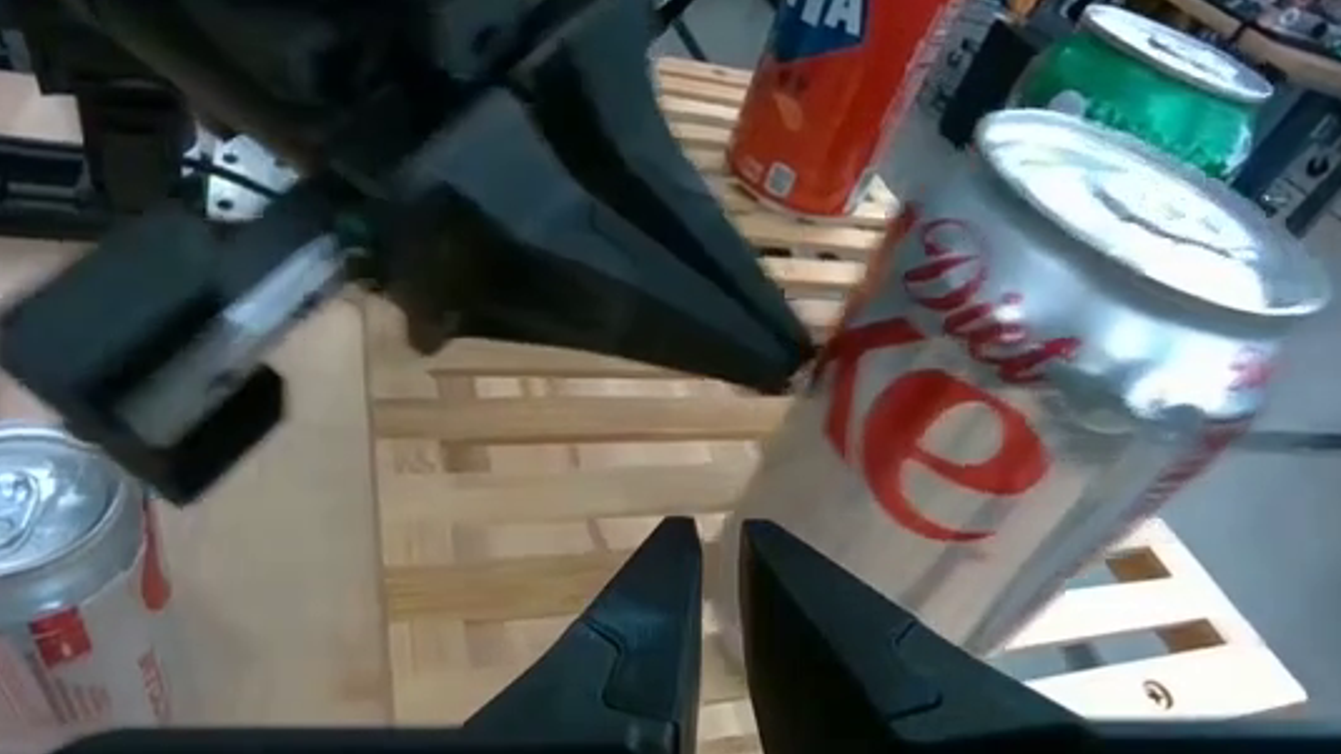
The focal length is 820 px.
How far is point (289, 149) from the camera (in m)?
0.15
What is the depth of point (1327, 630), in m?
1.86
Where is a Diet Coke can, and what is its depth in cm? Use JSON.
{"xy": [1084, 294], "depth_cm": 11.0}
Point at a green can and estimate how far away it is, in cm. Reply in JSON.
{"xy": [1129, 73], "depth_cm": 21.2}
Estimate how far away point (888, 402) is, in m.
0.13
